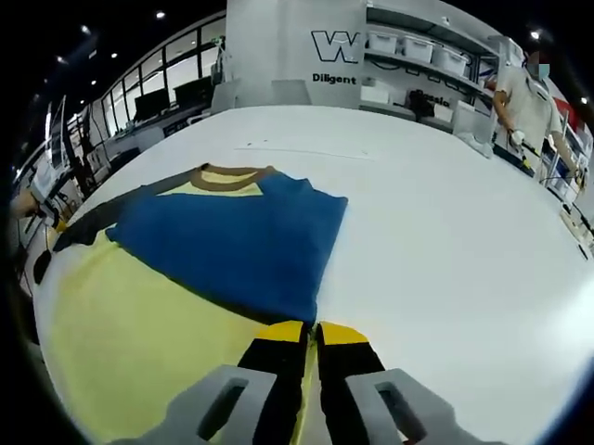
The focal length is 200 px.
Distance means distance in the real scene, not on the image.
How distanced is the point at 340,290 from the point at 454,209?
0.630ft

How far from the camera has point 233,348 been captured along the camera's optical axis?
0.339 ft

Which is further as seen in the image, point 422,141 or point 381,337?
point 422,141

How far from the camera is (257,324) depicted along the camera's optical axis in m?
0.116

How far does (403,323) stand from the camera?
4.97 inches

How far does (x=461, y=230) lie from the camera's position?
0.178m

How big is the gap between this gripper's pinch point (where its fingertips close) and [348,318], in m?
0.029

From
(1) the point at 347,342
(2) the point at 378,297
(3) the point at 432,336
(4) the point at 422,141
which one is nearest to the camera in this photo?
(1) the point at 347,342

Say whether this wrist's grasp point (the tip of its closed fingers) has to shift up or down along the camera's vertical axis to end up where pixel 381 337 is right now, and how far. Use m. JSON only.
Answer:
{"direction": "down", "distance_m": 0.025}

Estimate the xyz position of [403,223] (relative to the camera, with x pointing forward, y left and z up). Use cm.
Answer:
(20.9, -11.4, 0.8)

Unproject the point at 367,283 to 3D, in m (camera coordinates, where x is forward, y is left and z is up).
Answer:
(0.163, -0.054, -0.047)

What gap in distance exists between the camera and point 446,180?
26.1 centimetres

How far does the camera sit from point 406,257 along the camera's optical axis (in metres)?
0.173

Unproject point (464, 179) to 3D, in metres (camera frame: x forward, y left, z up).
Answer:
(0.255, -0.284, 0.091)

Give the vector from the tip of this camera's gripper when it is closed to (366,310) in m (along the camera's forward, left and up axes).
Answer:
(0.016, -0.038, -0.009)

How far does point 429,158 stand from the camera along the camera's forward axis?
0.333 metres

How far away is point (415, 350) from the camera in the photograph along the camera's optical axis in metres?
0.106

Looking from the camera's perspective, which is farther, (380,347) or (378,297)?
(378,297)

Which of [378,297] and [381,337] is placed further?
[378,297]

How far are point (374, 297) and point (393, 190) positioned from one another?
177mm

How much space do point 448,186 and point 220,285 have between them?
1.090 feet

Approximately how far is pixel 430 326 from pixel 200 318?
17.4cm

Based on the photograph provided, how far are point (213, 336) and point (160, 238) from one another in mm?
116

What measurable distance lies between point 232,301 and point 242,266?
0.028m

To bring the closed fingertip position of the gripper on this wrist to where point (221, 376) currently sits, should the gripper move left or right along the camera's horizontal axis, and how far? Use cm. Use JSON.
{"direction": "left", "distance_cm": 4.1}

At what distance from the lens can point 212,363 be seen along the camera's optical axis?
0.308 ft

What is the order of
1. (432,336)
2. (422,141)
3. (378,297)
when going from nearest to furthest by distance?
1. (432,336)
2. (378,297)
3. (422,141)
